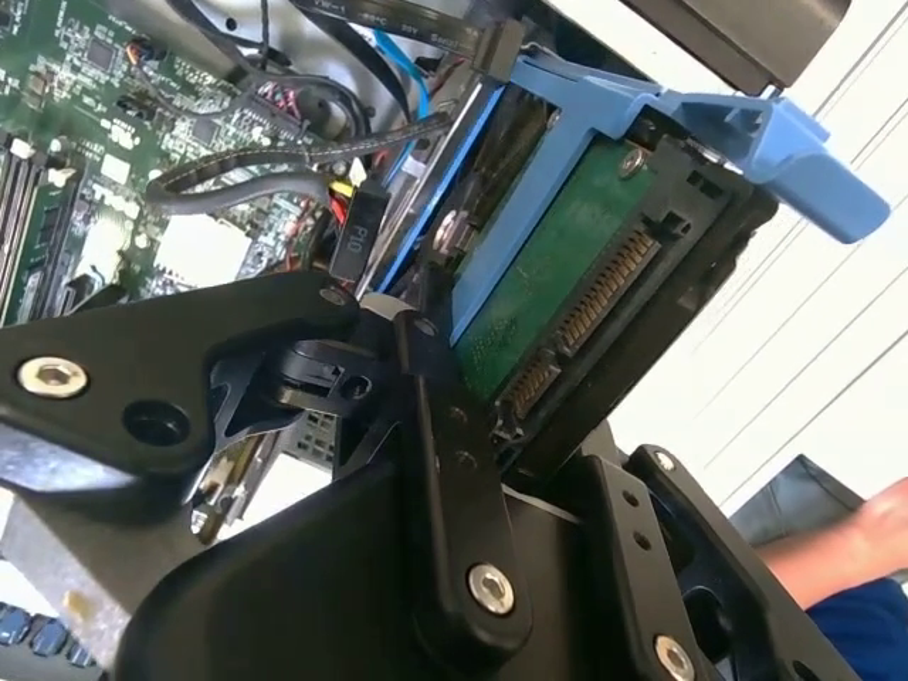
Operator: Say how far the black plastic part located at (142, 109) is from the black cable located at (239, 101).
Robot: around 0.054 metres
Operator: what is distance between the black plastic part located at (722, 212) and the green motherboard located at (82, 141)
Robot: around 0.344 metres
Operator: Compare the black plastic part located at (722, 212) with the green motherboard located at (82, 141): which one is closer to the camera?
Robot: the black plastic part
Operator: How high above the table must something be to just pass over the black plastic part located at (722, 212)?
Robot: around 0.250 metres
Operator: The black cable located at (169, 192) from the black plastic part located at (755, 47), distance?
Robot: around 0.165 metres
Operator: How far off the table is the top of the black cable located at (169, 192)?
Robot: around 0.201 metres
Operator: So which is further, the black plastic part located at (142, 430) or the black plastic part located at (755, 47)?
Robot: the black plastic part located at (755, 47)
